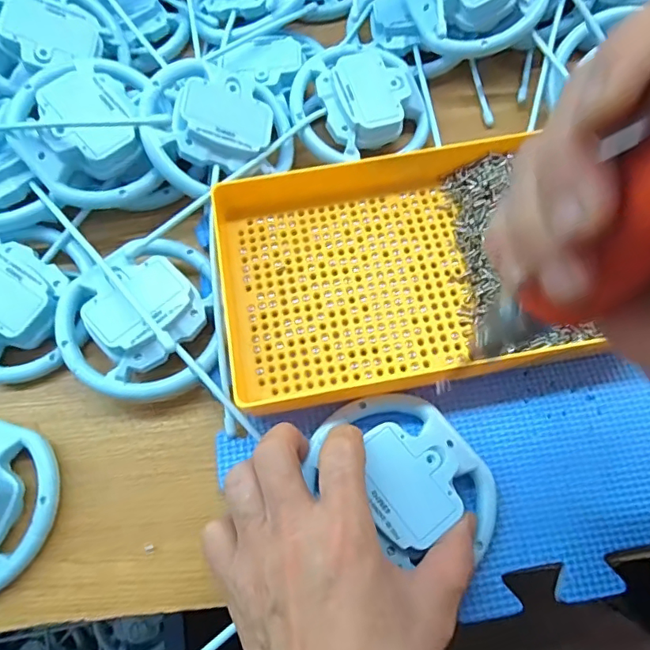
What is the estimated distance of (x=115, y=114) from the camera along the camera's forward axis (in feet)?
1.072

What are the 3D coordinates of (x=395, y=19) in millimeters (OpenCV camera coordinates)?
(55, -239, 398)

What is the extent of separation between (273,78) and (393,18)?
10.8 cm

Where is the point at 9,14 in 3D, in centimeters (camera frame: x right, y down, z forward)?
(-21.8, -21.5, 35.2)

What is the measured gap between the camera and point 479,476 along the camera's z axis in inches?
10.91

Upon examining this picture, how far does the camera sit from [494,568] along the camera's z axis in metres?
0.269

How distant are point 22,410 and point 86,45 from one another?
263mm

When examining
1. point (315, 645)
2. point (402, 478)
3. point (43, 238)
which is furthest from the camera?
point (43, 238)

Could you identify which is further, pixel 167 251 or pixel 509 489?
pixel 167 251

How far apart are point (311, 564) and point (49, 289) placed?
23.6cm

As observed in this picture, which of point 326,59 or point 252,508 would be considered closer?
point 252,508

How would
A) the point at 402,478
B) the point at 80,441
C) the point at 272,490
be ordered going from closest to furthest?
the point at 272,490 → the point at 402,478 → the point at 80,441

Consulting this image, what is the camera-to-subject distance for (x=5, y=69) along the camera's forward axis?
0.372m

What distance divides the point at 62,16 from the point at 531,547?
46.4 cm

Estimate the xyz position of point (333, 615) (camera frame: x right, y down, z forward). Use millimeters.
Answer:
(3, 113, 198)

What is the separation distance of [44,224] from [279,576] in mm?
284

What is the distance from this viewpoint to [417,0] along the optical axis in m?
0.383

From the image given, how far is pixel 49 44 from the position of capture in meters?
0.360

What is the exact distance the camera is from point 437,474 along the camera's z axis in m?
0.260

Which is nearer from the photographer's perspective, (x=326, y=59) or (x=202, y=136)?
(x=202, y=136)

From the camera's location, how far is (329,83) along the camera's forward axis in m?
0.369

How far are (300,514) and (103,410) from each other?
163mm

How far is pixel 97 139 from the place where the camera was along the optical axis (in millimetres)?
320
